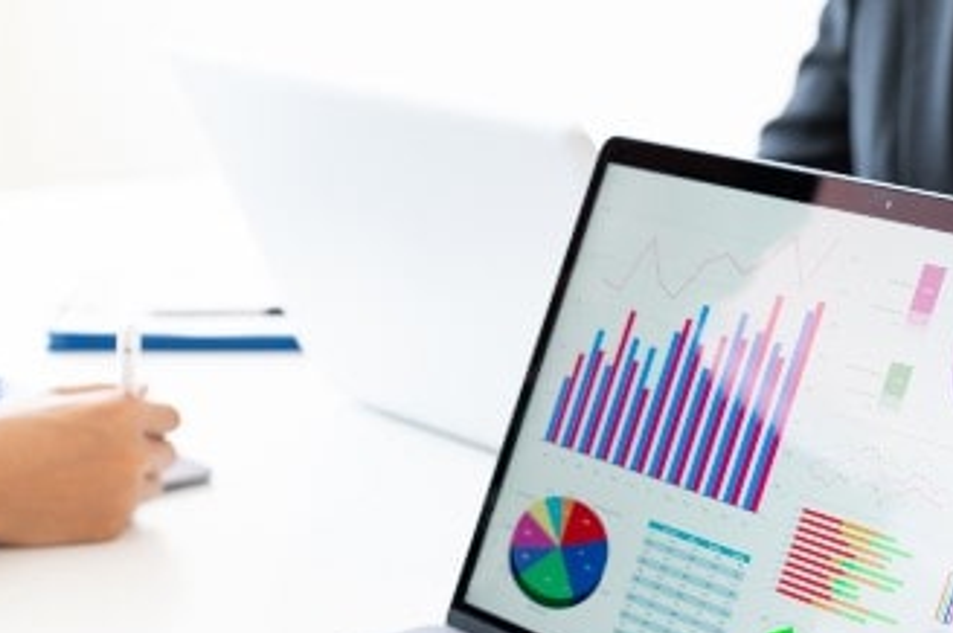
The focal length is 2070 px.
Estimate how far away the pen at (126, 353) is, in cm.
149.7
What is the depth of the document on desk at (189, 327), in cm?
184.2
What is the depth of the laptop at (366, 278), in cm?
151.6
